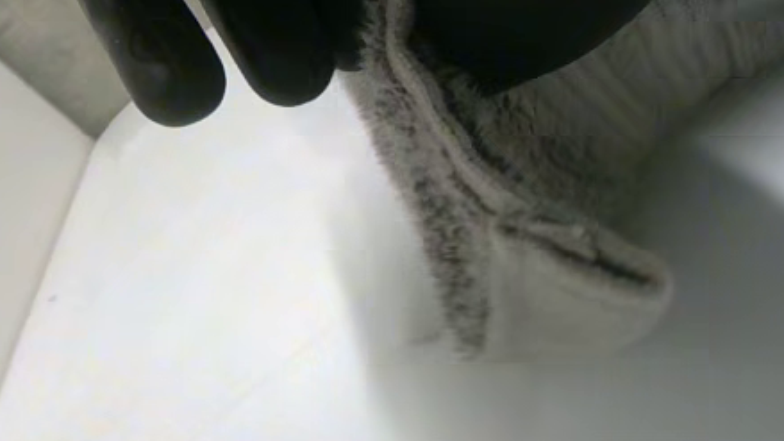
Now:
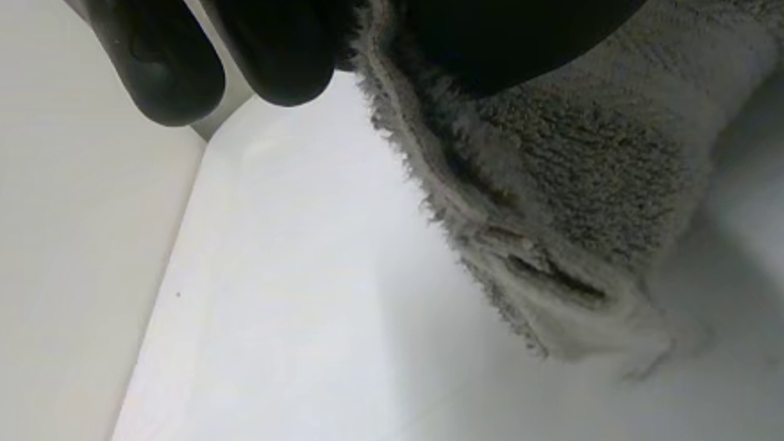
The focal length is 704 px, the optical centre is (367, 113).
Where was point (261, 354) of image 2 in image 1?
[119, 350]
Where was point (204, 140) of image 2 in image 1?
[92, 139]
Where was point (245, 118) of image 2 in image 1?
[127, 118]
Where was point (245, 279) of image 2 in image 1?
[114, 277]
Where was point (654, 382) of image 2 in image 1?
[439, 342]
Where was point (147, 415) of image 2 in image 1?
[11, 422]
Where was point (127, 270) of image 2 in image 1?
[0, 277]
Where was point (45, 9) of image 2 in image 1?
out of view
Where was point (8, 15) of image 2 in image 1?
out of view
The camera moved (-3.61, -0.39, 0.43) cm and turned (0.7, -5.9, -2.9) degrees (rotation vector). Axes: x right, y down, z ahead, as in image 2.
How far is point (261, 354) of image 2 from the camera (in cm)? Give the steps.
In image 1: (119, 350)
Lens distortion: small
Without the rotation = (119, 350) rotated by (-0.7, 5.9, 2.9) degrees = (186, 341)
Shift in x = 186 − 261 = -75 px
Pixels from centre = 186 − 367 = -181 px
Depth = (focal length × move right − pixels from centre × move ahead) / shift = (704 × (-3.61) − (-181) × 0.43) / (-75) = (-2541.44 − (-77.83)) / (-75) = -2463.61 / (-75) = 32.8 cm
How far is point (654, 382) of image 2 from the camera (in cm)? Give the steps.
In image 1: (439, 342)
Lens distortion: small
Without the rotation = (439, 342) rotated by (-0.7, 5.9, 2.9) degrees = (501, 360)
Shift in x = 501 − 654 = -153 px
Pixels from centre = 501 − 367 = 134 px
Depth = (focal length × move right − pixels from centre × move ahead) / shift = (704 × (-3.61) − 134 × 0.43) / (-153) = (-2541.44 − 57.62) / (-153) = -2599.06 / (-153) = 17.0 cm
